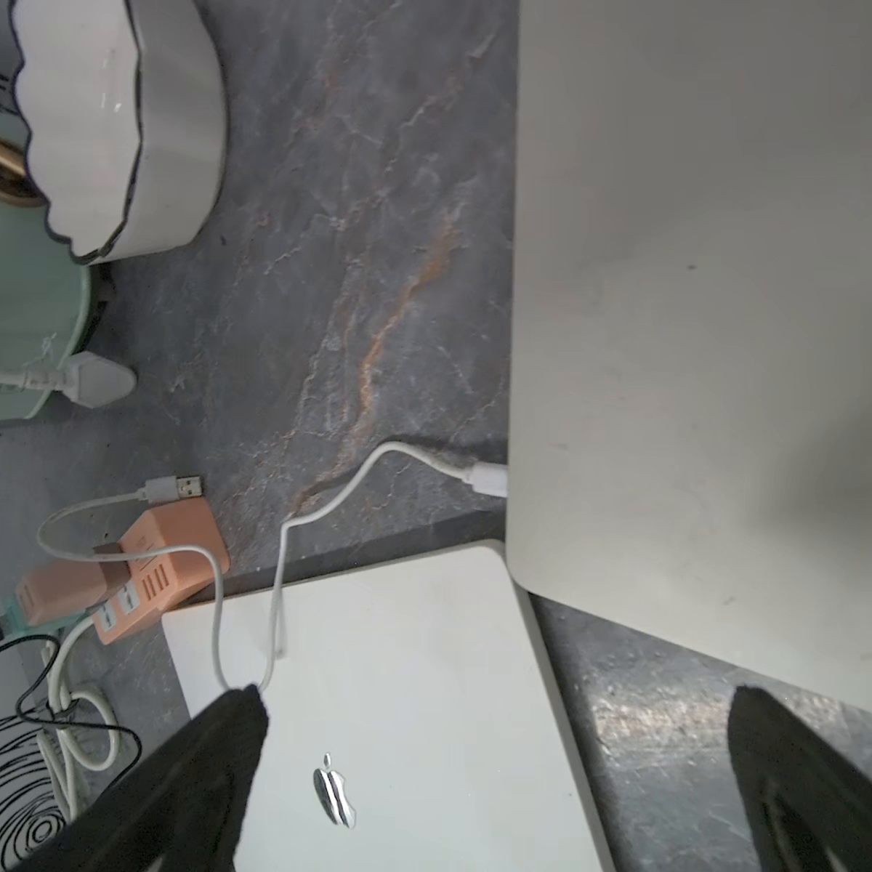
gripper aim correction toward the grey slab @ 310,334 = Left 3.6 in / up 0.9 in
the grey slab @ 310,334 distance along gripper axis = 6.4 in
